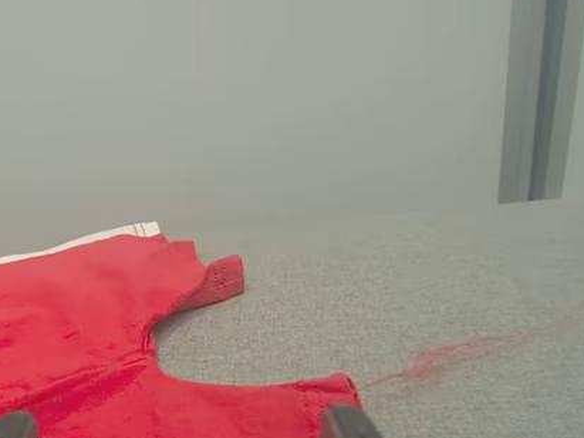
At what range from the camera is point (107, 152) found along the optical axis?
2.522ft

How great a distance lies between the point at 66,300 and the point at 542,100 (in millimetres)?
555

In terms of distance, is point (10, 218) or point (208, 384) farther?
point (10, 218)

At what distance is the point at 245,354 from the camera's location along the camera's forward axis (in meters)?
0.32

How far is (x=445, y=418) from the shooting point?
266 mm

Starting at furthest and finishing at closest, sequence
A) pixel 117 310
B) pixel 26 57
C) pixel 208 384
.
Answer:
pixel 26 57
pixel 117 310
pixel 208 384

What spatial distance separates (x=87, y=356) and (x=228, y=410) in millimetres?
80

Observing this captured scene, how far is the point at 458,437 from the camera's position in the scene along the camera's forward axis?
25.7cm

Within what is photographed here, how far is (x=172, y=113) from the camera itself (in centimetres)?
75.5

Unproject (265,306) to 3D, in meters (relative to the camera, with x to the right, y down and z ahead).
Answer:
(-0.014, 0.044, 0.360)

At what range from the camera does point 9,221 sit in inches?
31.41

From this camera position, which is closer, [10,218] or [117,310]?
[117,310]

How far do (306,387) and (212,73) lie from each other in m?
0.52

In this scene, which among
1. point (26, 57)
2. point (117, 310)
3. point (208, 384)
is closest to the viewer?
point (208, 384)

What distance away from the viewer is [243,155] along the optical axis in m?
0.77

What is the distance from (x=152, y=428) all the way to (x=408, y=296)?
0.16 metres

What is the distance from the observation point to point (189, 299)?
0.36 meters

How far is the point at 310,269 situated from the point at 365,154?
0.38 metres

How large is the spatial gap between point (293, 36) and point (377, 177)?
0.540ft

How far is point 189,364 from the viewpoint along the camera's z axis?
0.31m

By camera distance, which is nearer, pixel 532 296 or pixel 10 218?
pixel 532 296

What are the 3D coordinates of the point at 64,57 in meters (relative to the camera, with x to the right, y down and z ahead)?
(-0.232, -0.163, 0.734)

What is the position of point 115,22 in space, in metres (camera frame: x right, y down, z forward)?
(-0.175, -0.191, 0.723)
